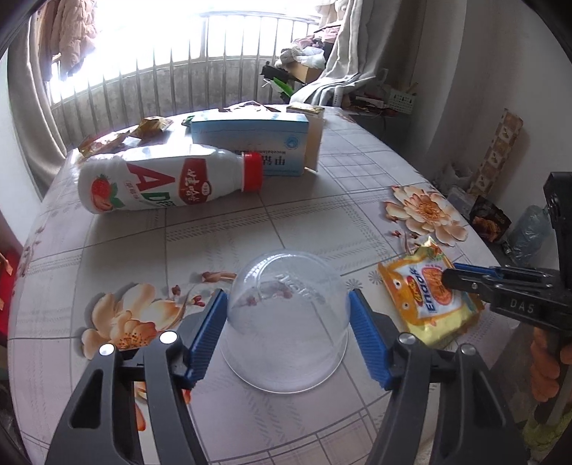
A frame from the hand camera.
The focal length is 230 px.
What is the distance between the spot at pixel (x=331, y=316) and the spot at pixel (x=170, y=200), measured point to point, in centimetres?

Roughly 17.1 cm.

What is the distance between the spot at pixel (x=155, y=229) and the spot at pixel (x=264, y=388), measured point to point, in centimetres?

Roughly 16.6 cm.

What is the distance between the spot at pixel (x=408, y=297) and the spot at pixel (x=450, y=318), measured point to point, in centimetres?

Roughly 4.5 cm.

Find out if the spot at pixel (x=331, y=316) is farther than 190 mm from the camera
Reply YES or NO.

NO

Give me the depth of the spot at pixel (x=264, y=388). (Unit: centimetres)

It's roughly 10.9 cm from the lens.

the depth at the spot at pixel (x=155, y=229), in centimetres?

The camera is 18.8 cm from the spot at pixel (x=155, y=229).

